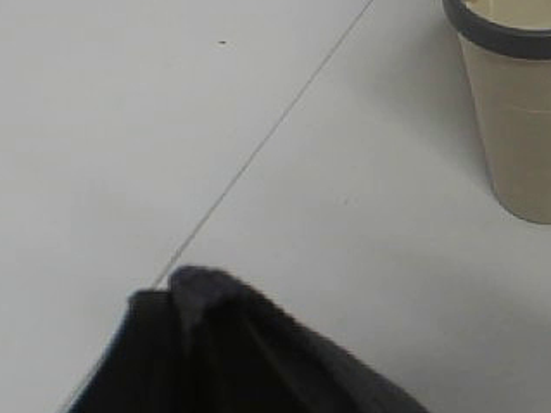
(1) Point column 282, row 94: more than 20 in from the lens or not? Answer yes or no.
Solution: yes
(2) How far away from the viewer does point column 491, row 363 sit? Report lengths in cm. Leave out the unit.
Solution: 55.1
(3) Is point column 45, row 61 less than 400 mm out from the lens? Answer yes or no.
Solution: no
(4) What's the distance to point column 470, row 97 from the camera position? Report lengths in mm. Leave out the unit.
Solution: 646
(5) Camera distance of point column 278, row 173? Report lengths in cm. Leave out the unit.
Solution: 65.2
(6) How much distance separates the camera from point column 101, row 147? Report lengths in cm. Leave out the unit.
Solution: 70.5
